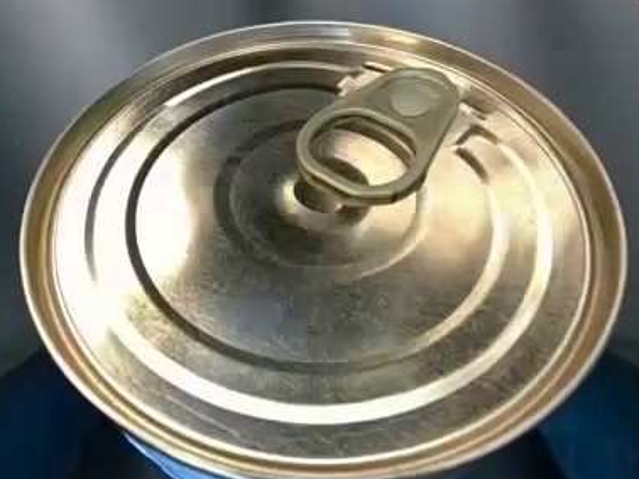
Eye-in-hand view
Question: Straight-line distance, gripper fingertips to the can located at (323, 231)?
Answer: 3.5cm

